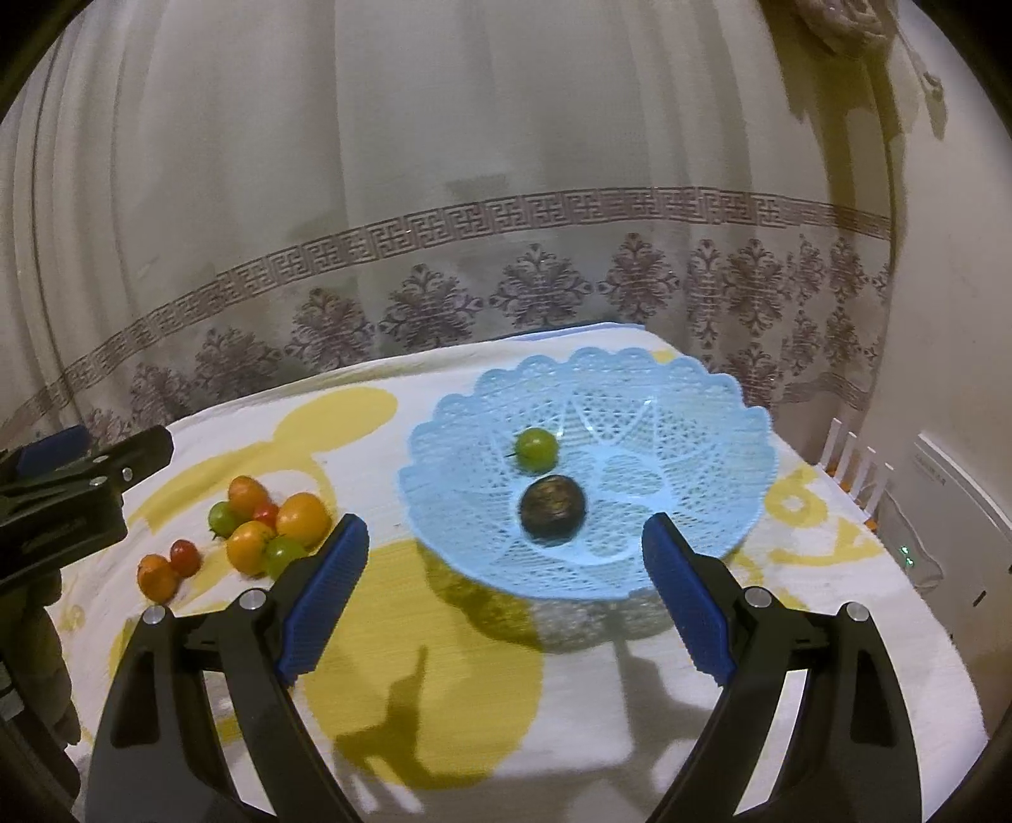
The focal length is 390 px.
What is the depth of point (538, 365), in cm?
30.4
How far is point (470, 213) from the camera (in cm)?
46.0
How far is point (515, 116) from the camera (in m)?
0.394
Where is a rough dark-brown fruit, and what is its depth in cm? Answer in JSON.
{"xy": [553, 504], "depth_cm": 21.0}
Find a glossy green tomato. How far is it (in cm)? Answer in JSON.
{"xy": [222, 521], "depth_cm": 24.9}
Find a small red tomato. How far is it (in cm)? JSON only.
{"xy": [184, 558], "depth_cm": 21.3}
